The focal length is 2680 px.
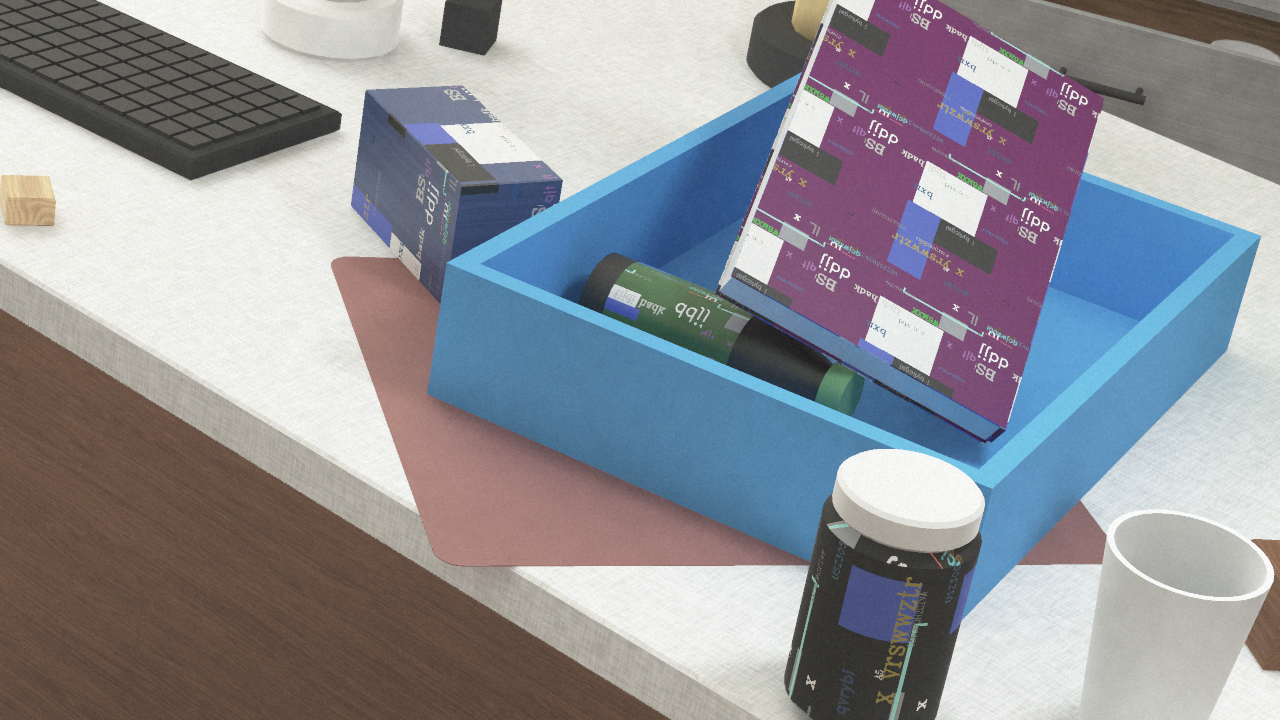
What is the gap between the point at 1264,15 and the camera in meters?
3.13

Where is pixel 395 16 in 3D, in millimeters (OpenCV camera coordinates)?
(-160, -225, 1754)

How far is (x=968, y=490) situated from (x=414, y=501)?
28.2cm

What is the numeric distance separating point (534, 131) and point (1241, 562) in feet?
2.19

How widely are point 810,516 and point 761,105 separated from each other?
39.0 cm

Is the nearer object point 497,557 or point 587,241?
point 497,557

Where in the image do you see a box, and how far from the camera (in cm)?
(443, 176), 143.9 cm

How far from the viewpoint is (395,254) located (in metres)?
1.50

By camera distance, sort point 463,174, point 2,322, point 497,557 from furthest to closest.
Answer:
point 2,322 → point 463,174 → point 497,557

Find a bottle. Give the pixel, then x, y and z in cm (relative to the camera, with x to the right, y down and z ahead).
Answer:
(716, 330), at (4.0, -1.5, 138.5)

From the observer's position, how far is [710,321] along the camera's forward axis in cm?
138.8

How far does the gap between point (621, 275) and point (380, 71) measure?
39.3cm

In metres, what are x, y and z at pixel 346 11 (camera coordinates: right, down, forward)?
(-0.189, -0.225, 1.729)

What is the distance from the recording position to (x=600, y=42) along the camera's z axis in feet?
6.08

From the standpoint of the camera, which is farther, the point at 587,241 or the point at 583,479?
the point at 587,241

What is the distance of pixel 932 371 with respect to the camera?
1.37 meters

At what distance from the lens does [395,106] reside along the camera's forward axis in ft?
4.92

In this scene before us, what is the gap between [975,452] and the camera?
140.3 cm

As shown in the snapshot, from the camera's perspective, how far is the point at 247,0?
71.41 inches
